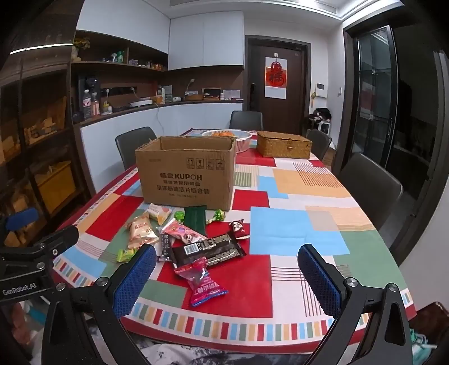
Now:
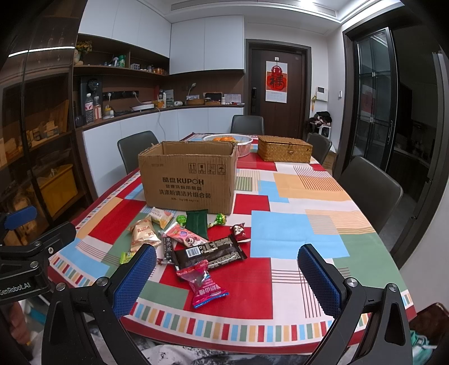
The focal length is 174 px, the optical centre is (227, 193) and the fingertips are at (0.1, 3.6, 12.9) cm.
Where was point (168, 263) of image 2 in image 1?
[166, 260]
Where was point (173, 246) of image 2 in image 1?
[171, 243]
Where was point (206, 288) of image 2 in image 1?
[204, 286]
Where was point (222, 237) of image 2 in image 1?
[221, 234]
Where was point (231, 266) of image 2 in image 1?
[230, 263]
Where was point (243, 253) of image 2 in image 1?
[242, 250]
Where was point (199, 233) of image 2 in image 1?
[197, 230]
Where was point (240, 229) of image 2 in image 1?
[239, 226]
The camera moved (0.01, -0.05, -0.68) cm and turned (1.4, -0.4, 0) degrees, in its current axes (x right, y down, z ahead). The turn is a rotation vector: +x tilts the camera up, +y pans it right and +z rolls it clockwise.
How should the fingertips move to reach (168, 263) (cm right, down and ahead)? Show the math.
In image 1: (166, 260)
Lens distortion: too large to triangulate
Depth ≈ 28.0 cm
Right of the camera ≈ -10.4 cm
Down from the camera ≈ 12.5 cm
From the fingertips = (right, down, depth) − fingertips = (-10.4, 12.5, 28.0) − (0.1, 3.6, 12.9) = (-10.5, 8.9, 15.1) cm
Between the fingers? no
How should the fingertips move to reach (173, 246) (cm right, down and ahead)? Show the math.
In image 1: (171, 243)
Lens distortion: small
Without the rotation = (171, 243) rotated by (-1.4, 0.4, 0) degrees = (172, 248)
Parallax in y = 248 − 246 = 2 px, too small to triangulate
Depth ≈ 32.1 cm
Right of the camera ≈ -10.7 cm
Down from the camera ≈ 10.6 cm
From the fingertips = (right, down, depth) − fingertips = (-10.7, 10.6, 32.1) − (0.1, 3.6, 12.9) = (-10.8, 7.0, 19.2) cm
Between the fingers? no
